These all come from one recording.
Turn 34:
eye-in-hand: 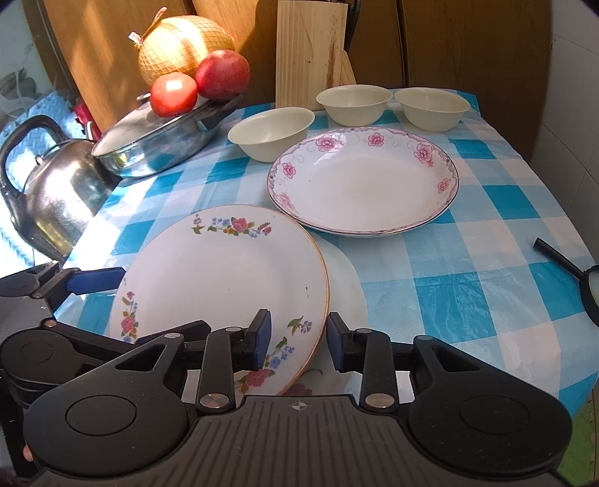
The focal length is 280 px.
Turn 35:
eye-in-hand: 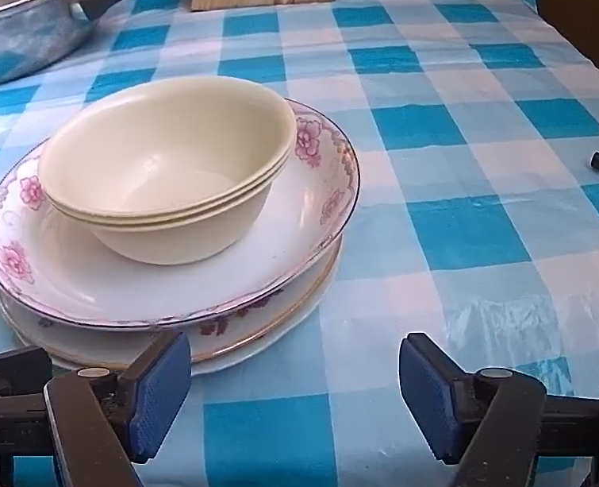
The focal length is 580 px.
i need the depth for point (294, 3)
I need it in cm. 59.5 cm
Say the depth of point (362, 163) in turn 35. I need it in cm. 35.6 cm
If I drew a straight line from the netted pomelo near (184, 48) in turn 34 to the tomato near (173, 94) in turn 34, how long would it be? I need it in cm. 9.5 cm
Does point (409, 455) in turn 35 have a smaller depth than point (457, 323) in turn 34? no
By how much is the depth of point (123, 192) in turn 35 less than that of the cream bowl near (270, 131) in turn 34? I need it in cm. 9.1 cm
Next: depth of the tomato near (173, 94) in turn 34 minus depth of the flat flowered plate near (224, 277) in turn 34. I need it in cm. 11.8 cm
